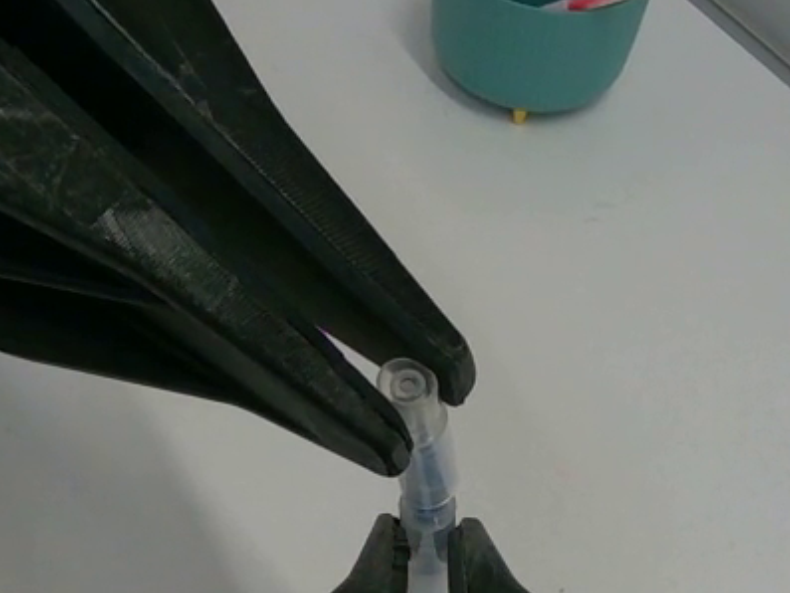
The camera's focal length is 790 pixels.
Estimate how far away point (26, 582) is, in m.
0.368
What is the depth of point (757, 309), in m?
0.495
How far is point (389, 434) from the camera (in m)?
0.102
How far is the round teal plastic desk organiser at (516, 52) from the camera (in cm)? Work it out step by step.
Actual size ≈ 13.8 cm
Edge pixels: (432, 26), (637, 26)
Apparent size = 637 − 432 = 205 px
Depth = focal length × actual size ÷ apparent size = 790 × 13.8 ÷ 205 = 53.2 cm
